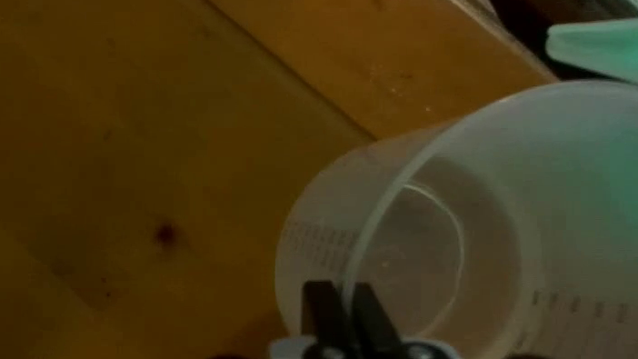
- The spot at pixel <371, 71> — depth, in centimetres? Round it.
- 35 cm
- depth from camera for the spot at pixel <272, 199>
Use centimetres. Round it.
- 34 cm
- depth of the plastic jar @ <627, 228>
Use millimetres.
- 217 mm
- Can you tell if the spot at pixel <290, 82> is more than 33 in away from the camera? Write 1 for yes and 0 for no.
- 0
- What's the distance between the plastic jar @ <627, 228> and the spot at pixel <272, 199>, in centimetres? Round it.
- 17 cm
